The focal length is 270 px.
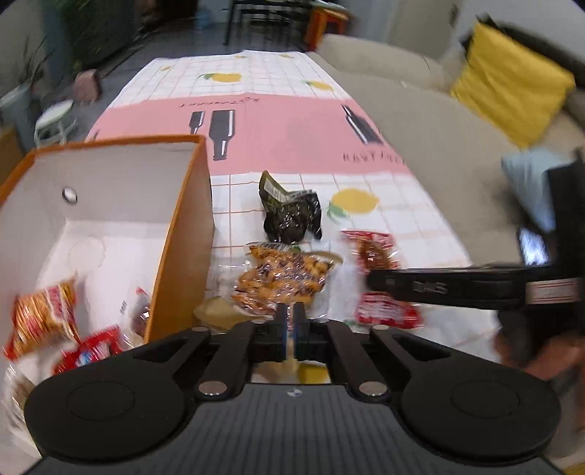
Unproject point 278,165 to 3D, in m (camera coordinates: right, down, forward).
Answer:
(-0.022, -0.113, 0.377)

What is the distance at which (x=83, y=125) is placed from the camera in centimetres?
113.0

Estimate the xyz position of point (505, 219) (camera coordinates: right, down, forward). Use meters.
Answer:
(0.401, -0.049, 0.401)

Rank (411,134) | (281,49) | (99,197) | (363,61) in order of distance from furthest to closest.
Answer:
(281,49), (363,61), (411,134), (99,197)

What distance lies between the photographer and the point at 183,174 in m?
0.233

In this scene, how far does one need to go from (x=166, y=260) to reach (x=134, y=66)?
9.283 ft

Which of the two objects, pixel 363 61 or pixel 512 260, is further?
pixel 363 61

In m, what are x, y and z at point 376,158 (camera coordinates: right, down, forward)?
(0.136, -0.142, 0.419)

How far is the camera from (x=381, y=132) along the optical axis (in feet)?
1.635

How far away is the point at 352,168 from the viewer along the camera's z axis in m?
0.396

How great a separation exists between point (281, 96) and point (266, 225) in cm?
39.9

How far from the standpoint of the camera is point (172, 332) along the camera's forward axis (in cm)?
13.5

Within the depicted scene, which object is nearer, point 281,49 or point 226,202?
point 226,202

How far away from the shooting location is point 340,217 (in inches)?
12.92

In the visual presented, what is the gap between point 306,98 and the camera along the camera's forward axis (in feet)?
1.785

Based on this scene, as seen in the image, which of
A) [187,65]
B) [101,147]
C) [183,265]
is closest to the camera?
[183,265]

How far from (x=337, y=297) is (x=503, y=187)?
49.3 centimetres

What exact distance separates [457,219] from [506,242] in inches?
4.23

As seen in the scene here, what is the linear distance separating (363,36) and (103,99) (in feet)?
7.213

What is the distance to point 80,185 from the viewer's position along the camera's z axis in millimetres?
225

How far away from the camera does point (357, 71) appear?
0.805m

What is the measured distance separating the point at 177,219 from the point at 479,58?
45.10 inches

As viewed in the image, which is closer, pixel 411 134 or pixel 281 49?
pixel 411 134
